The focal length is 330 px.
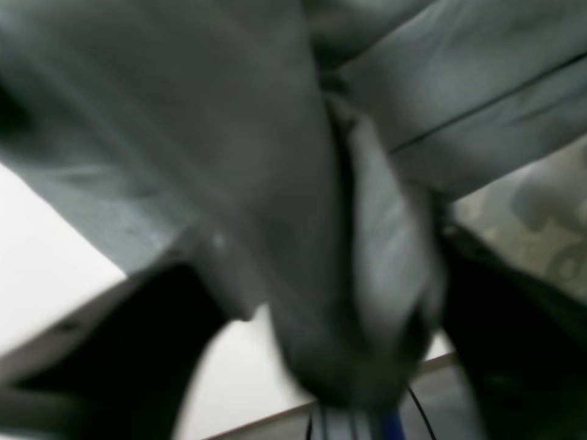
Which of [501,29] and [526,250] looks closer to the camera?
[501,29]

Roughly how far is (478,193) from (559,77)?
0.066 meters

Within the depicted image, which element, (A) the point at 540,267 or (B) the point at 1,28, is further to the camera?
(A) the point at 540,267

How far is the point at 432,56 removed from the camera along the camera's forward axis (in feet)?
0.461

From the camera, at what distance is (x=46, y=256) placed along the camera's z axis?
0.197 m

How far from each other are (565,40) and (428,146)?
0.238ft

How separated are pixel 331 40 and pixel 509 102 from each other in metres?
0.089

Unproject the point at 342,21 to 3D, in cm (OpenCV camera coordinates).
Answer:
(2.0, -8.1, 13.5)

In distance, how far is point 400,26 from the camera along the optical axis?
137 mm

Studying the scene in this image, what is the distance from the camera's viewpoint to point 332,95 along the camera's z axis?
0.135 meters

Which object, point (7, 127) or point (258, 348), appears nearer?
point (7, 127)

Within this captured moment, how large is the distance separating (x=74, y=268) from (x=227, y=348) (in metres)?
0.104

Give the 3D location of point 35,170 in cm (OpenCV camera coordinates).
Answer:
(-10.9, -2.1, 15.5)

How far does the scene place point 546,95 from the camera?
0.143m

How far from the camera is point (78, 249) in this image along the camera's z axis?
0.626 ft

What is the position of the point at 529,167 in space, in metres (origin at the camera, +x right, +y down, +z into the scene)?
(0.131, -0.029, 0.169)

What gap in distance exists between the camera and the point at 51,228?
0.188 m

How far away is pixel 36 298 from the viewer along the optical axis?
8.27 inches

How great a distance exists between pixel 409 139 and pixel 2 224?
211 mm

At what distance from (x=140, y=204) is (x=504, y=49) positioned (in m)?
0.174

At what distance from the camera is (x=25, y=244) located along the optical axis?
0.194m
